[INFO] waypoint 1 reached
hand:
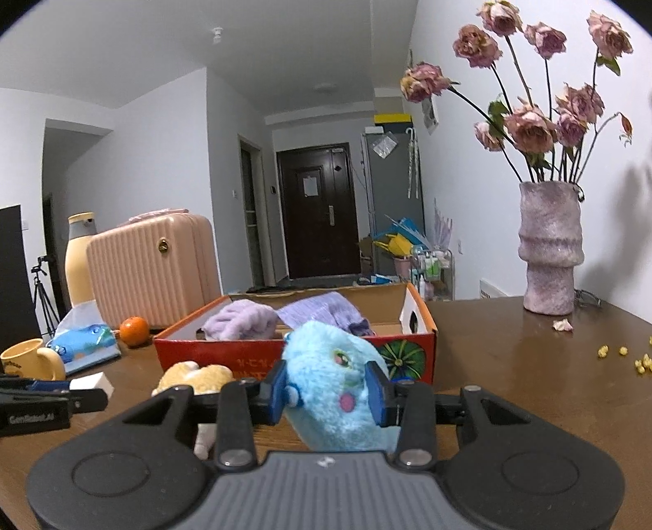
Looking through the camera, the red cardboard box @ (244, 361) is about 0.31 m away.
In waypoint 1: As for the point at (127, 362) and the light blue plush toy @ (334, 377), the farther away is the point at (127, 362).
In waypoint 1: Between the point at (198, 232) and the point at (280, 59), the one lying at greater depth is the point at (280, 59).
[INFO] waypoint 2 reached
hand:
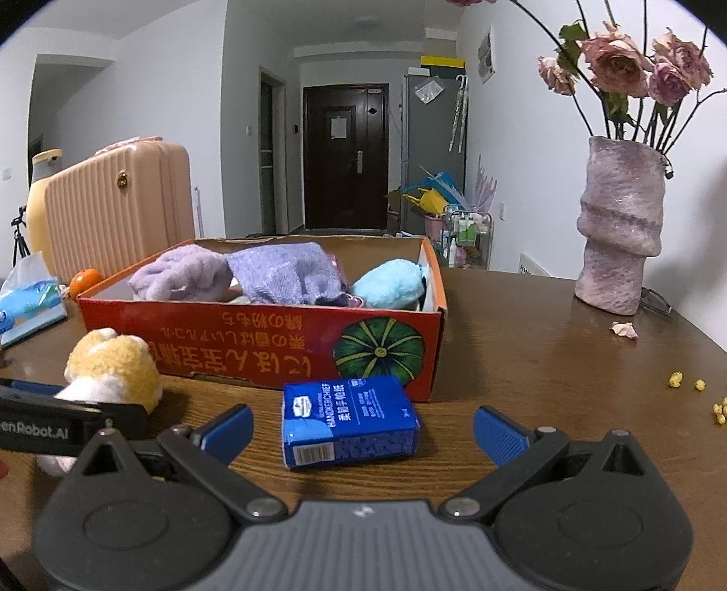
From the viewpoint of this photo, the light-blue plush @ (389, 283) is 0.33 m away.
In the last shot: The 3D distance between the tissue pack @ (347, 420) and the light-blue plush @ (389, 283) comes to 0.18 m.
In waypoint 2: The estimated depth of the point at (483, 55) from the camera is 1.55 m.
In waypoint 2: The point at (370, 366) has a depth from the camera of 0.22 m.
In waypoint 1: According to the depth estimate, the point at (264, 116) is 4.38 m from the camera.
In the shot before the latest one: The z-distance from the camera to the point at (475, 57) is 0.35 m.
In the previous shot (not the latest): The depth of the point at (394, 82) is 3.18 m.
